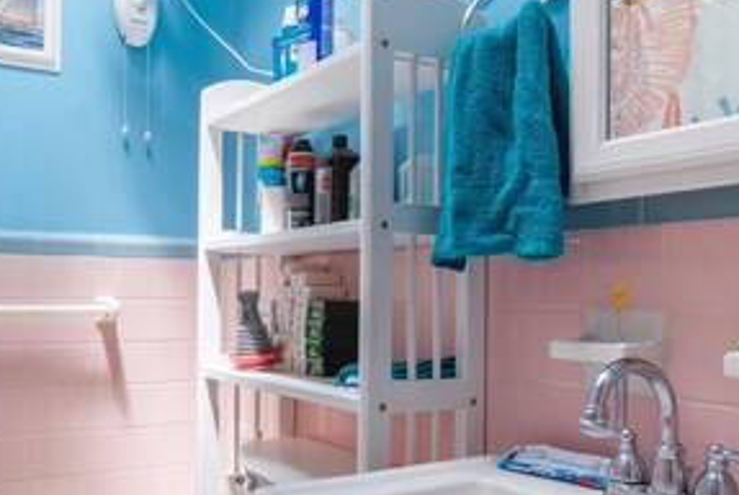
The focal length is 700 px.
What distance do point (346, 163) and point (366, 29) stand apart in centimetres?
32

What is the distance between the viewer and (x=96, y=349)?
5.64 feet

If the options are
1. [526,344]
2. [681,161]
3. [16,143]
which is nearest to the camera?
[681,161]

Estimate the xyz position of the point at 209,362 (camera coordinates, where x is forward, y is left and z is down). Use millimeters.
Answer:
(1582, 380, 269)

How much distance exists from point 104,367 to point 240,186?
1.98 feet

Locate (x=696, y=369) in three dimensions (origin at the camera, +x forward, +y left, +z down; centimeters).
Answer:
(98, -39, 15)

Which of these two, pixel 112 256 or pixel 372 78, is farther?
pixel 112 256

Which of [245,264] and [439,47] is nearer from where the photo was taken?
[439,47]

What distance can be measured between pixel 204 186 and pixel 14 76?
59 cm

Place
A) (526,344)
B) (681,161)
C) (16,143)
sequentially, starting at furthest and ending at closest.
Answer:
(16,143) → (526,344) → (681,161)

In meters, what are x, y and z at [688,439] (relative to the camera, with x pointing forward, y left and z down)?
(0.98, -0.38, 0.24)

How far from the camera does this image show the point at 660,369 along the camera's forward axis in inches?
36.4

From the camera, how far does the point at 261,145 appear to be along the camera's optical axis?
162cm

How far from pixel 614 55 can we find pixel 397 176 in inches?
17.6

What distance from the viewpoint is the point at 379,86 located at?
111 cm

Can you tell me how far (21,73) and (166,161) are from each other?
1.46ft

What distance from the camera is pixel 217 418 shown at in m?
1.64

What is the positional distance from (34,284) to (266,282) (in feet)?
1.95

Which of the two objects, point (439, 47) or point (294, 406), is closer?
point (439, 47)

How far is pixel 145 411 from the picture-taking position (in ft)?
5.88

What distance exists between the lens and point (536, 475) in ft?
3.36

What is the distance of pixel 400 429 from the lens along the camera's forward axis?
4.54 feet

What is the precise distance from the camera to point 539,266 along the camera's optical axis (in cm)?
117
